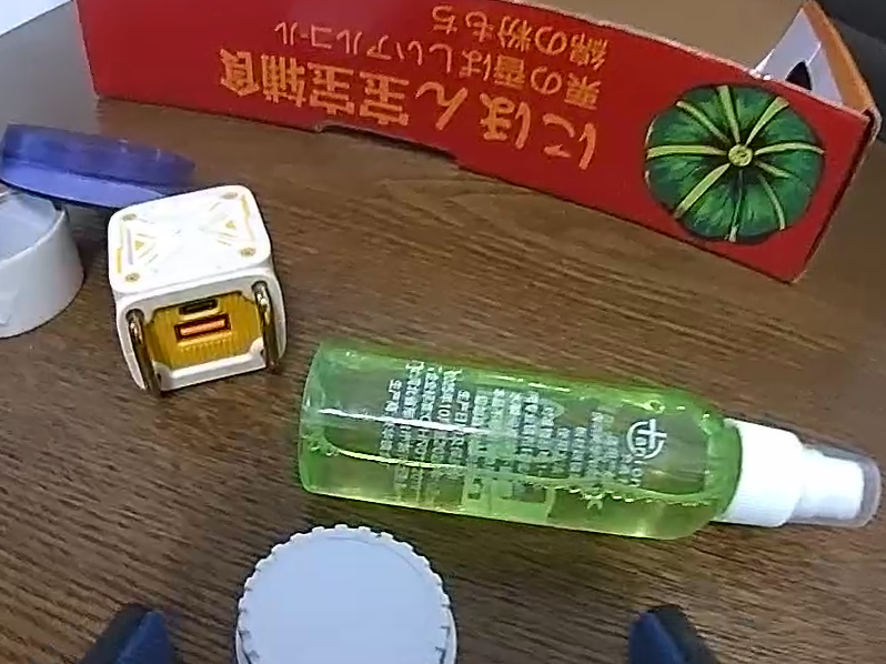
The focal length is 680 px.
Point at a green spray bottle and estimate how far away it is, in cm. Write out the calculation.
Location: (396, 428)
Edges: (579, 528), (600, 383)
Size in the image = sqrt((600 - 579)^2 + (528 - 383)^2) = 147 px
True size: about 2.8 cm
Depth = focal length * true size / size in the image = 680 * 2.8 / 147 = 13.0 cm
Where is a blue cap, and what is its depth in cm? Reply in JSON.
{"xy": [76, 168], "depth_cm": 17.0}
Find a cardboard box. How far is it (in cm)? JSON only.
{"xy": [680, 97], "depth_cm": 17.9}
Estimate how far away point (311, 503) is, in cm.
14.5
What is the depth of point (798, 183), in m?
0.180
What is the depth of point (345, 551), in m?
0.120
